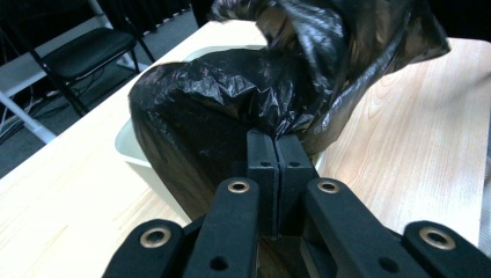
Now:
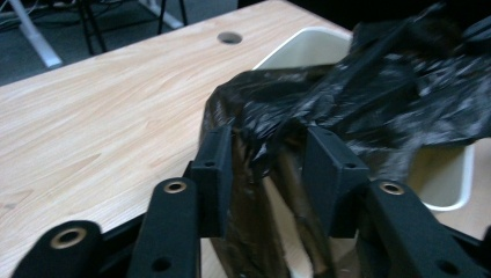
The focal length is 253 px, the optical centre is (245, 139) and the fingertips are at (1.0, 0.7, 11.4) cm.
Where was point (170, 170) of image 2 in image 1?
[130, 219]
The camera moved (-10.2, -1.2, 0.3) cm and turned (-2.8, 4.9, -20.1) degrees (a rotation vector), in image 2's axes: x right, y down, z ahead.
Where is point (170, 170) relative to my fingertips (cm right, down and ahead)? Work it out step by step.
Same point in image 1: (130, 219)
Lens distortion: small
Corrected for the turn = (130, 219) rotated by (2.8, -4.9, 20.1) degrees = (85, 160)
Disparity in x = 85 - 170 = -85 px
Pixels from centre = 85 - 245 = -160 px
Depth = (focal length * move right - pixels from centre * move ahead) / disparity = (253 * (-10.2) - (-160) * 0.3) / (-85) = (-2580.6 - (-48)) / (-85) = -2532.6 / (-85) = 29.8 cm
Right of the camera = (x - centre x) * depth / focal length = (170 - 245) * 29.8 / 253 = -8.8 cm
Down from the camera = (y - centre y) * depth / focal length = (170 - 139) * 29.8 / 253 = 3.7 cm
From the fingertips = (right, down, depth) - fingertips = (-8.8, 3.7, 29.8) - (1.0, 0.7, 11.4) = (-9.8, 3.0, 18.4) cm
Between the fingers? no
